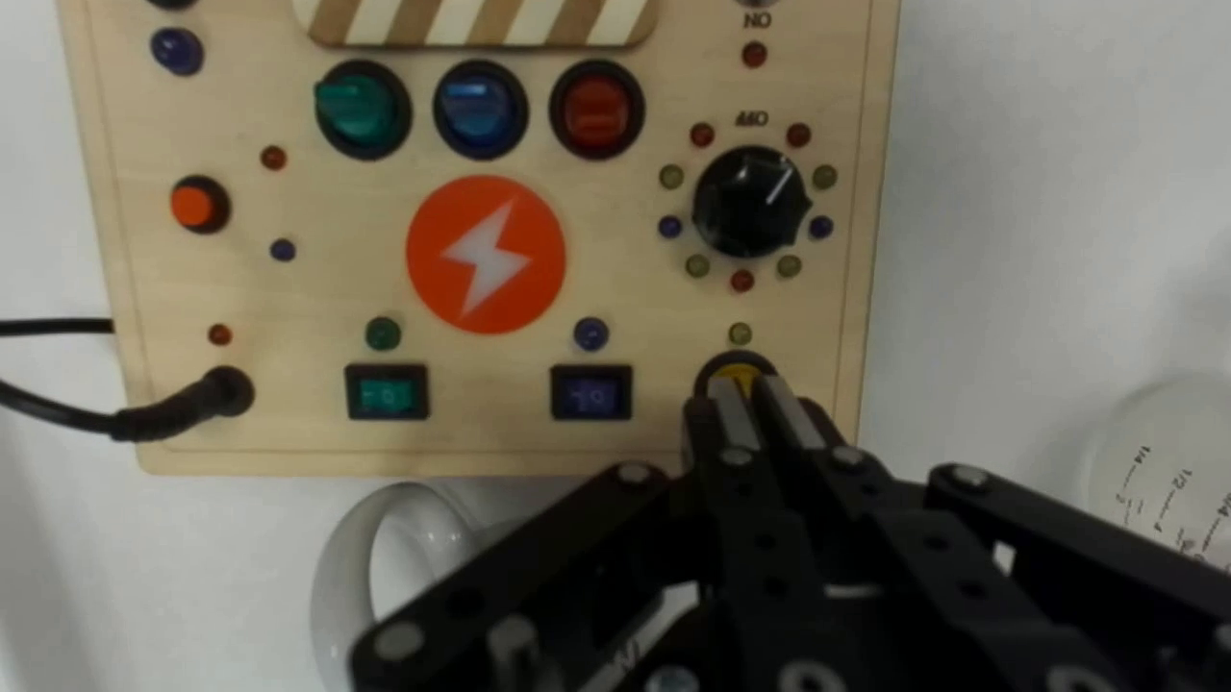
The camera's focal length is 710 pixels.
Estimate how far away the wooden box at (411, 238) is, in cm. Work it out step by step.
Real size ≈ 19.7 cm
Endpoints: (99, 238), (875, 238)
Apparent size = 875 - 99 = 776 px
Distance = focal length × real size / apparent size = 710 × 19.7 / 776 = 18.0 cm
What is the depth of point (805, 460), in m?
0.134
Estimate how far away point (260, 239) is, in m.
0.181
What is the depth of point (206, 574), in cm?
23.2
